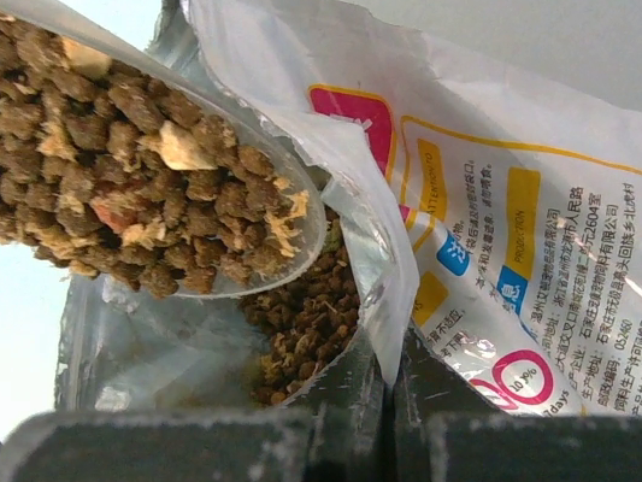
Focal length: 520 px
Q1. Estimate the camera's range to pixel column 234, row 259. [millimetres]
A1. 125 millimetres.

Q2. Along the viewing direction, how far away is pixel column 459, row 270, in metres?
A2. Close to 0.14 metres.

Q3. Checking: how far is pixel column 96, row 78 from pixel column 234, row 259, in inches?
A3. Straight line: 2 inches.

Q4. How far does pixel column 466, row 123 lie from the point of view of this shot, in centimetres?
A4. Roughly 14 centimetres from the viewpoint.

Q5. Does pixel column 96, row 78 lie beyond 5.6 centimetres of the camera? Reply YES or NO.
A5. YES

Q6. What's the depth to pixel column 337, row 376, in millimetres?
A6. Roughly 94 millimetres.

